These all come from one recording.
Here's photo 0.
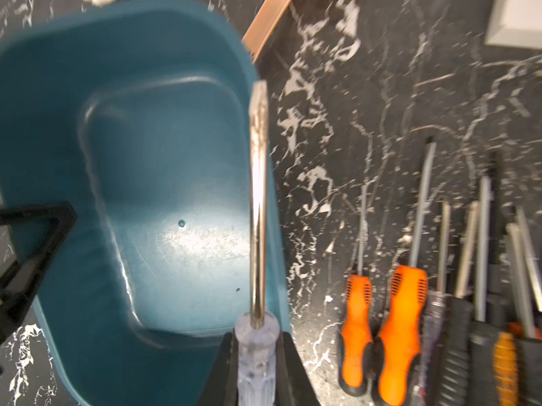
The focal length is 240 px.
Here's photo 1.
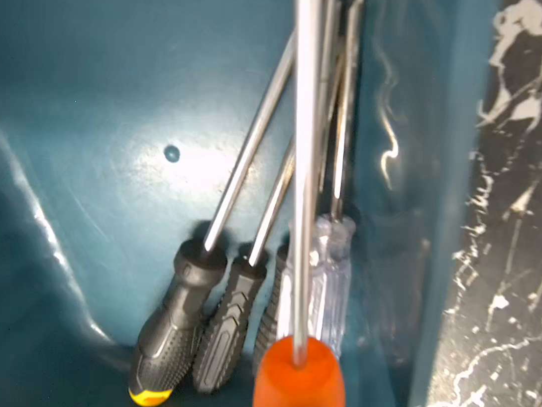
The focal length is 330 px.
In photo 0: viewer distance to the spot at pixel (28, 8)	30.1 cm
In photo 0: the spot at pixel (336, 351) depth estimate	20.5 cm
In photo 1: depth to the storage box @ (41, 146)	14.4 cm
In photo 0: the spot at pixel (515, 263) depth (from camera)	18.1 cm
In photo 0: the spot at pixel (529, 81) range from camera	19.4 cm
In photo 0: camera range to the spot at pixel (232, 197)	20.0 cm
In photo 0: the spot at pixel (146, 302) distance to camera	21.7 cm
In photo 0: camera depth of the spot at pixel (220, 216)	20.3 cm
